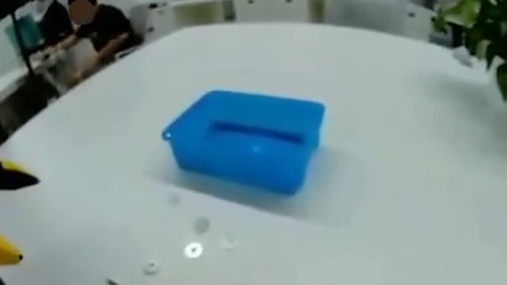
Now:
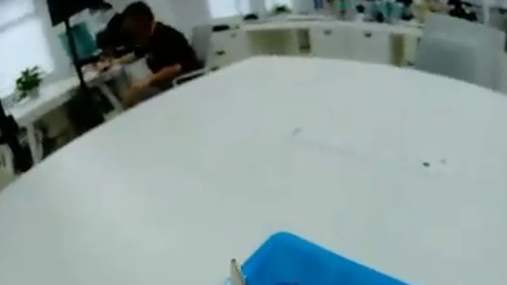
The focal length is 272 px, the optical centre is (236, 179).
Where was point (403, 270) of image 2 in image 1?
hidden
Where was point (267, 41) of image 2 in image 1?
[194, 14]
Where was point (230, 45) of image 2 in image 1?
[158, 22]
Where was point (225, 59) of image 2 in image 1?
[156, 34]
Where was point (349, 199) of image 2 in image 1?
[252, 93]
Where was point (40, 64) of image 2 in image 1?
out of view
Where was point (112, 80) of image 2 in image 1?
[54, 66]
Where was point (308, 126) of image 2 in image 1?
[228, 65]
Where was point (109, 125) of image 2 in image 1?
[79, 88]
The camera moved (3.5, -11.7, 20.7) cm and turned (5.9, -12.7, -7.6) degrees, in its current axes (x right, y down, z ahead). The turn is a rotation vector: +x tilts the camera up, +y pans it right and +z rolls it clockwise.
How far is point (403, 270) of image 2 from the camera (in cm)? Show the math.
Match in image 1: hidden, so can't triangulate
Estimated depth ≈ 18.6 cm
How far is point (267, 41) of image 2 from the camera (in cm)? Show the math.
Match in image 1: (194, 14)
Lens distortion: too large to triangulate
Estimated depth ≈ 276.3 cm
